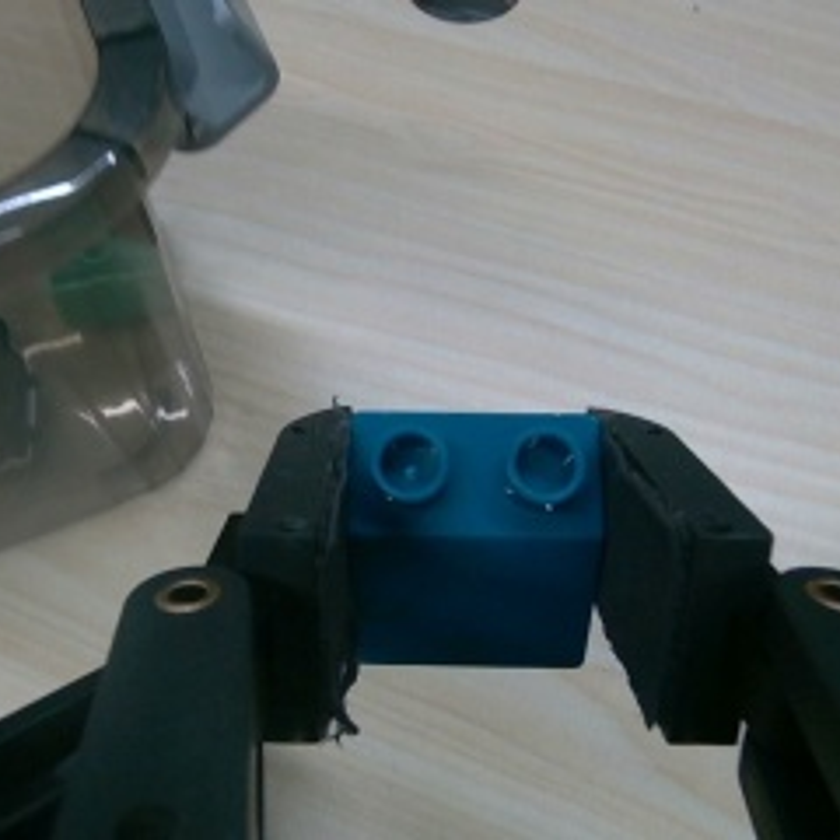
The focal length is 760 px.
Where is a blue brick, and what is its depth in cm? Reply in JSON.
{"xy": [470, 533], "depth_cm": 8.9}
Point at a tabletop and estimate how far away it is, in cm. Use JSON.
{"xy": [785, 225], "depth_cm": 26.4}
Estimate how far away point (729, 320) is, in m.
0.25
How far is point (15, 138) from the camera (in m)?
0.29
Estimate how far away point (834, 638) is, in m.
0.06
